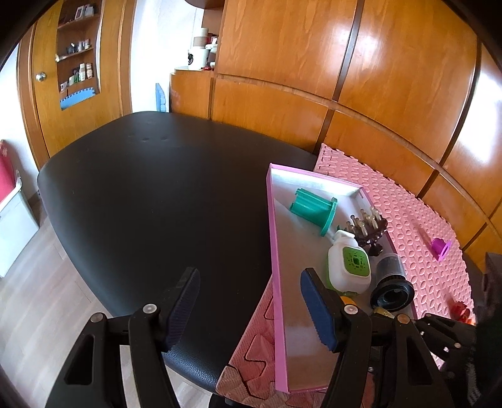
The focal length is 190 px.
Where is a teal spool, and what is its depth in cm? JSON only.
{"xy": [314, 210], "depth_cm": 24.8}
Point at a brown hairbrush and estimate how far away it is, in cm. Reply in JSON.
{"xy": [367, 226], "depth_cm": 22.1}
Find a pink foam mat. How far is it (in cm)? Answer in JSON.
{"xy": [408, 207], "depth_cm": 38.0}
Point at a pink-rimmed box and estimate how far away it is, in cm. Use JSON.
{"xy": [272, 238], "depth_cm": 20.7}
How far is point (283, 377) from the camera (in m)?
0.112
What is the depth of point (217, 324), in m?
0.180
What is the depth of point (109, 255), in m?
0.218
